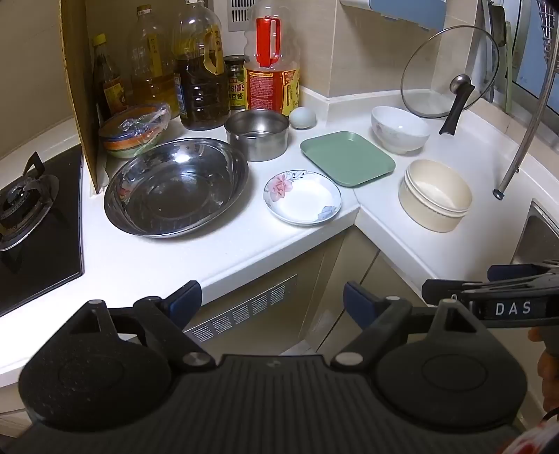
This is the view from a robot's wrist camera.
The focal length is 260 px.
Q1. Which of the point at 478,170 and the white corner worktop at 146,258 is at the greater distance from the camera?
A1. The point at 478,170.

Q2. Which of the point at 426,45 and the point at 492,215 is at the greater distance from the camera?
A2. The point at 426,45.

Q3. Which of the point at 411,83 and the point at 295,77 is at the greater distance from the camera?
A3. The point at 411,83.

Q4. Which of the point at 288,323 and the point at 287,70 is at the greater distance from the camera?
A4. The point at 288,323.

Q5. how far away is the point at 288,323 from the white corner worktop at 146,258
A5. ~45.6 centimetres.

